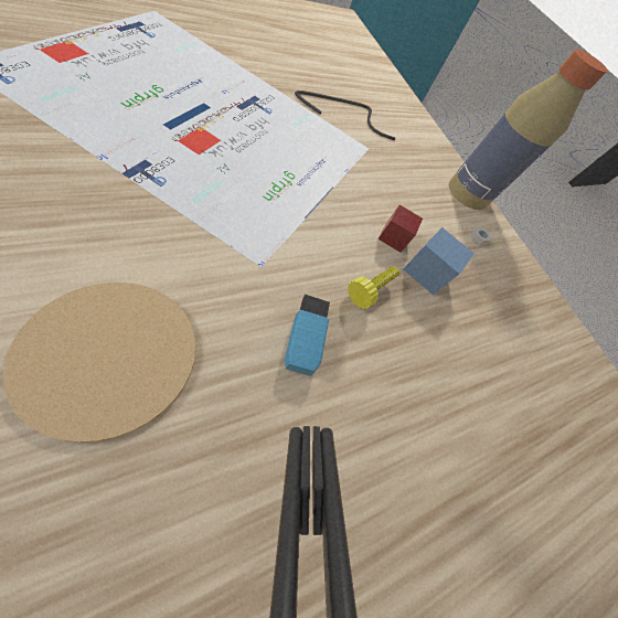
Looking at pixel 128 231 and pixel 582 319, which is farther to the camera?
pixel 582 319

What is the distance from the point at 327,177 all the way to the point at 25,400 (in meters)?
0.280

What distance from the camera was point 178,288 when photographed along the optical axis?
20.5cm

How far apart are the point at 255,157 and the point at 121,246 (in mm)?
148

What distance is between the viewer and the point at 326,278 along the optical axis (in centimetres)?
24.1

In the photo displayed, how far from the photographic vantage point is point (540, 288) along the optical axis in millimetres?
306

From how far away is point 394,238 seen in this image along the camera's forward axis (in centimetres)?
26.8

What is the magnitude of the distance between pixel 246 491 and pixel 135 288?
0.460ft

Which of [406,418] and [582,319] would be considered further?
[582,319]

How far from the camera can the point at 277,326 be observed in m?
0.212

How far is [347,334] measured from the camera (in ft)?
0.732

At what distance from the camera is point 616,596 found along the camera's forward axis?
0.623ft

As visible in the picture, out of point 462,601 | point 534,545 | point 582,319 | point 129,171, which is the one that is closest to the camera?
point 462,601

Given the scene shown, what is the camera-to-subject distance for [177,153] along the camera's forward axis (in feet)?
0.847

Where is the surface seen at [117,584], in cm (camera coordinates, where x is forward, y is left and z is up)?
(13.5, 8.6, -12.4)

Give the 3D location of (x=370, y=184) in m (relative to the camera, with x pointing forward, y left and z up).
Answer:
(0.309, -0.063, 0.128)

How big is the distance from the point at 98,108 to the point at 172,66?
0.335ft
